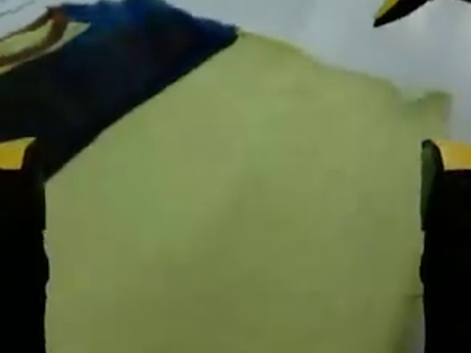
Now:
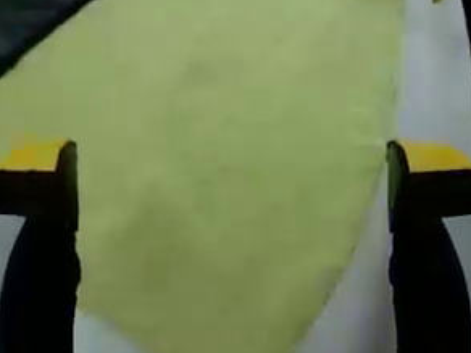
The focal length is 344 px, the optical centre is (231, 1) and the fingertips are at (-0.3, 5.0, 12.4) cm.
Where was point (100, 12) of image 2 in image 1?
[119, 141]
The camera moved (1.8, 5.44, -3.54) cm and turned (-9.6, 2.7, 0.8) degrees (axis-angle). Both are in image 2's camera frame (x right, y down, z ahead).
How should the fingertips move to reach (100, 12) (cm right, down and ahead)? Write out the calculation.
Match in image 1: (119, 141)
Lens distortion: too large to triangulate
Depth ≈ 26.2 cm
Right of the camera ≈ -10.5 cm
Down from the camera ≈ 0.9 cm
From the fingertips = (right, down, depth) - fingertips = (-10.5, 0.9, 26.2) - (-0.3, 5.0, 12.4) = (-10.2, -4.1, 13.8) cm
Between the fingers? no
